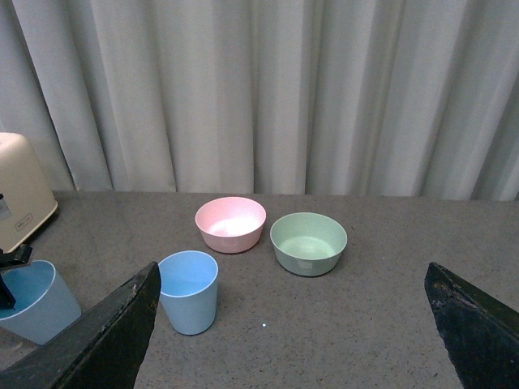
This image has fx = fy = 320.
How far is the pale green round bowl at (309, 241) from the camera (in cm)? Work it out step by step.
True span ~ 11.4 cm
Edges: (273, 244), (345, 244)
Span in pixels = 345 - 273 = 72 px
Depth = focal length * true span / span in pixels = 320 * 11.4 / 72 = 50.7 cm
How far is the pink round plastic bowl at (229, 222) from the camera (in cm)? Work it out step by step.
True span ~ 11.3 cm
Edges: (197, 225), (263, 225)
Span in pixels = 263 - 197 = 66 px
Depth = focal length * true span / span in pixels = 320 * 11.3 / 66 = 54.8 cm
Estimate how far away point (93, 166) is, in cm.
68.0
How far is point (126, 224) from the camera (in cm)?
61.0
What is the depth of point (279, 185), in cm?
71.3
